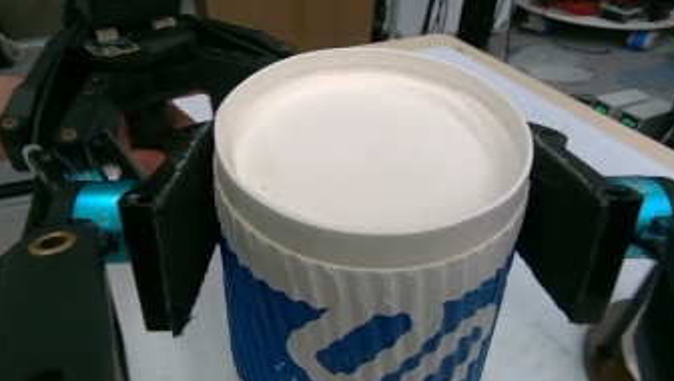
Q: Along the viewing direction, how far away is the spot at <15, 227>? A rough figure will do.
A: About 1.2 metres
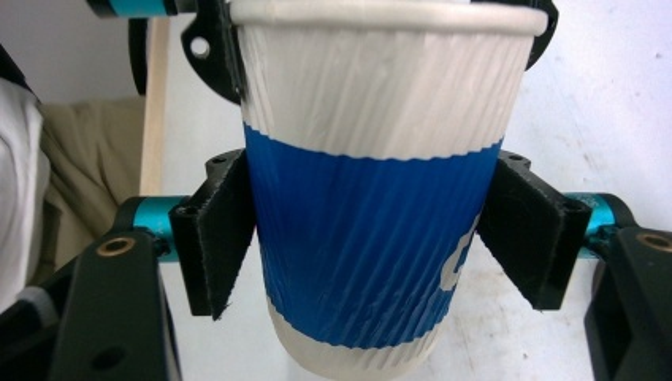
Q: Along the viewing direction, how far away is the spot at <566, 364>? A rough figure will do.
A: About 0.2 metres
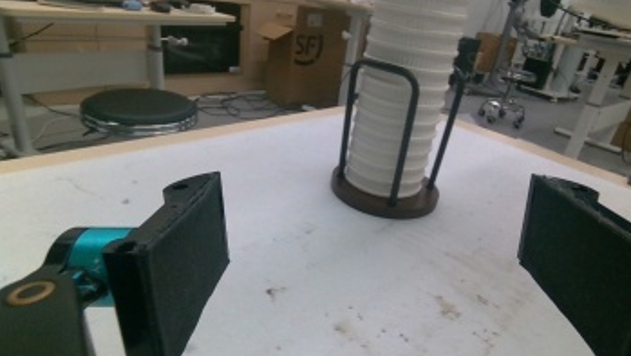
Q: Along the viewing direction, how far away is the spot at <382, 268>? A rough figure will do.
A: About 0.3 metres
